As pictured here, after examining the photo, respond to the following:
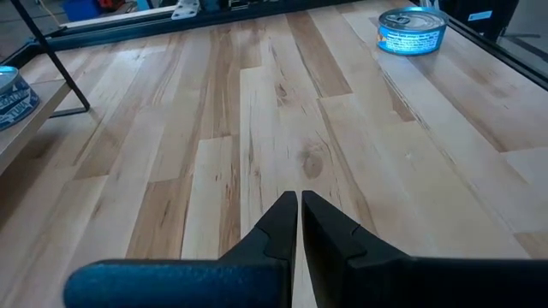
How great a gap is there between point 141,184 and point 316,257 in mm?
221

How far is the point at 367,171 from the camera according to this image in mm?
235

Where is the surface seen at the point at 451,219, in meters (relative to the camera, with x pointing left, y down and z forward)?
(-0.124, 0.044, 0.195)

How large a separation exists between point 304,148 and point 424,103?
141 mm

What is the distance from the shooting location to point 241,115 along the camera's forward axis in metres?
0.313

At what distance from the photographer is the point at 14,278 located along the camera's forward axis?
202mm

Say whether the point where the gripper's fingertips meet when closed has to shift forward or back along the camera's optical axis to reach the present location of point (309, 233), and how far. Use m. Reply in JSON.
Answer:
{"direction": "back", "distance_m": 0.021}

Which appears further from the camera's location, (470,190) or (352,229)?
(470,190)

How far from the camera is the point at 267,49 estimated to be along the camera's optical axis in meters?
0.432

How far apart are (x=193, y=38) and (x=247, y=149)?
0.327 metres

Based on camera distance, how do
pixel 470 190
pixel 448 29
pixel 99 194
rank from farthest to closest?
pixel 448 29 > pixel 99 194 > pixel 470 190

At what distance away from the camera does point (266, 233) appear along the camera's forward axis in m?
0.070

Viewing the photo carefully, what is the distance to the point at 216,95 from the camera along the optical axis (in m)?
0.352

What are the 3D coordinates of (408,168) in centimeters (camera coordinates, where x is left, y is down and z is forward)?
(-11.0, 1.0, 23.1)

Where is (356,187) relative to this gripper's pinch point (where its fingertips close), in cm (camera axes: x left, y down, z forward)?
(-5.5, 0.6, 11.4)

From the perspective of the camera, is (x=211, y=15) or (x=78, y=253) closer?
(x=78, y=253)

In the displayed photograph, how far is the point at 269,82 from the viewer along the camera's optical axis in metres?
0.359

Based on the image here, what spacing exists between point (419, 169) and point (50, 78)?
0.556m

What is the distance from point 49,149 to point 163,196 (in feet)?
0.591

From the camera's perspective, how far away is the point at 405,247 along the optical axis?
185mm

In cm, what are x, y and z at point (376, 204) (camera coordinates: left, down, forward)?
(-7.7, 3.6, 21.1)

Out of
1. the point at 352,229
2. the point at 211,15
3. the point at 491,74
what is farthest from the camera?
the point at 211,15

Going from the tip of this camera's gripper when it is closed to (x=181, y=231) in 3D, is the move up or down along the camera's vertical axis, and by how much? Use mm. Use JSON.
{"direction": "down", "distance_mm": 39}

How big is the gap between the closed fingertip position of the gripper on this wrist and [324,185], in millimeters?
124

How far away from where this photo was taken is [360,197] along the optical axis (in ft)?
0.713

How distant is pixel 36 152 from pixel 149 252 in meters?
0.221

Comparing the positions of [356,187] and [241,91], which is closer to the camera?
[356,187]
